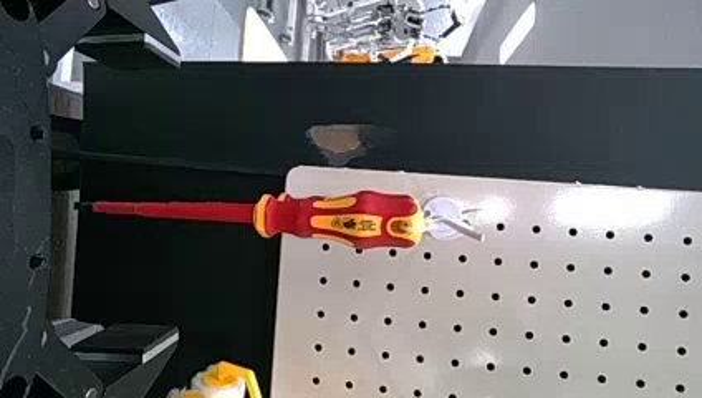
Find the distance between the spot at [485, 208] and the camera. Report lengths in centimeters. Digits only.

29.7

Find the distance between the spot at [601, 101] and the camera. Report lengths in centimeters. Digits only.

33.3

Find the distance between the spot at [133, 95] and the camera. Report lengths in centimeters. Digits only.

37.3

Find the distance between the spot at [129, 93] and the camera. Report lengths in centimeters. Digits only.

37.4

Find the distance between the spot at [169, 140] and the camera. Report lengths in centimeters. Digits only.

36.7

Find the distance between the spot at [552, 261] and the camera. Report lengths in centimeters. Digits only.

29.2

